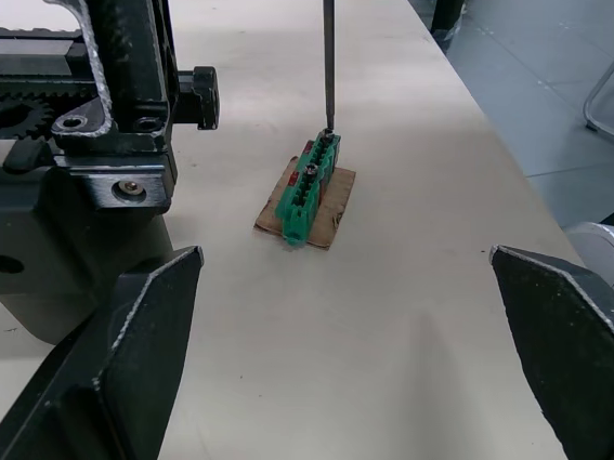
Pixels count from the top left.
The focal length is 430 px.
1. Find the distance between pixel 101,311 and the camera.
7.1 cm
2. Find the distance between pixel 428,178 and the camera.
17.4 cm
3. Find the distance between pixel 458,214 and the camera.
16.1 cm
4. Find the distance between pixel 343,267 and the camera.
14.3 cm
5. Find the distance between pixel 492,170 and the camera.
17.9 cm
